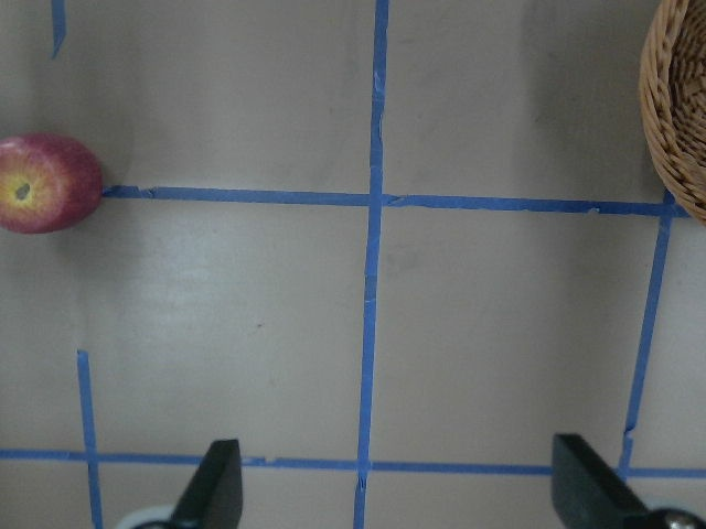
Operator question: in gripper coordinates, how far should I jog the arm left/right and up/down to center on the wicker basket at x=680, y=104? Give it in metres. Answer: right: 0.230 and up: 0.152
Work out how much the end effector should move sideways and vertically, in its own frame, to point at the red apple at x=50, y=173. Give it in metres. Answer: left: 0.222 and up: 0.098
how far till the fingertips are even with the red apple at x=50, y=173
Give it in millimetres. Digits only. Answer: 203
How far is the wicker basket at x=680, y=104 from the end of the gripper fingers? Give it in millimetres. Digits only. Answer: 366
